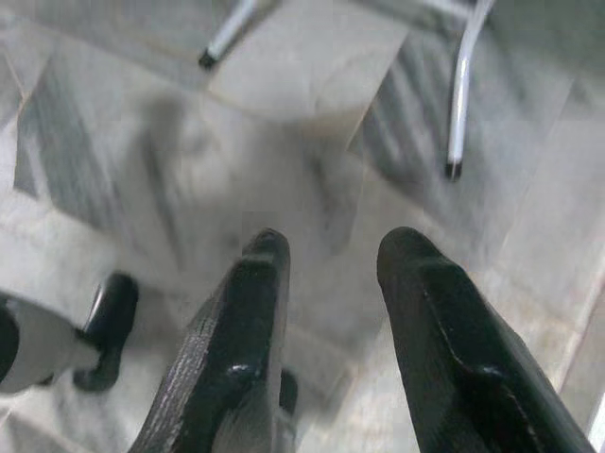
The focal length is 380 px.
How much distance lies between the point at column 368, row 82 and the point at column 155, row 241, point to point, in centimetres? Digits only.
50
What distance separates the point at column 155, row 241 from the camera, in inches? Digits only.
27
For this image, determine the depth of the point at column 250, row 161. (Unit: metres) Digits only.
0.71
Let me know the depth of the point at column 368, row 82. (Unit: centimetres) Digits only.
74
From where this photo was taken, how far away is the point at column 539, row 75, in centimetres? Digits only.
74
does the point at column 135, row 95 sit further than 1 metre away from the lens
no
